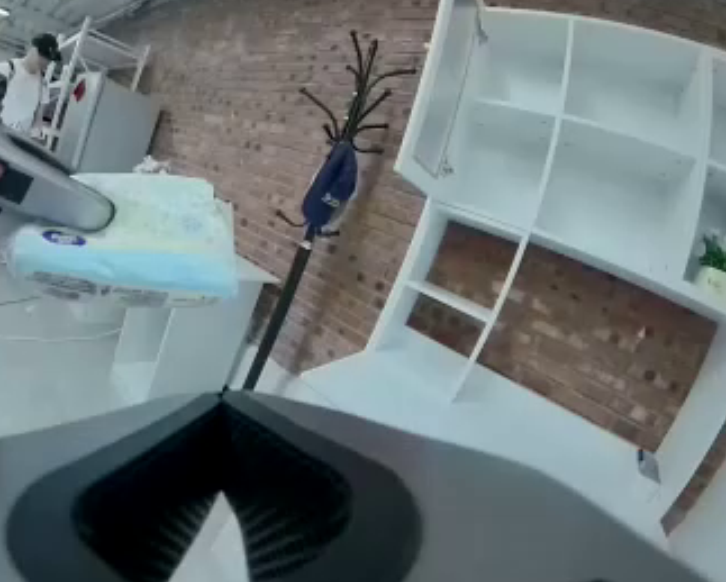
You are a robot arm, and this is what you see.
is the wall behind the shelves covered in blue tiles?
No, it's reddish-brown brick.

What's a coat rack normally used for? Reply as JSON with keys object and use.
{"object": "coat rack", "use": "hanging coats, hats and bags"}

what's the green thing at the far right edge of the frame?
It's a small green plant in a pale pot.

Which lies at the greater depth: the point at (x=207, y=156) or the pack located at (x=126, y=241)? Use a full sentence.
Between the point at (x=207, y=156) and the pack located at (x=126, y=241), the one lying at greater depth is the point at (x=207, y=156).

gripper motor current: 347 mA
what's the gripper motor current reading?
347 mA

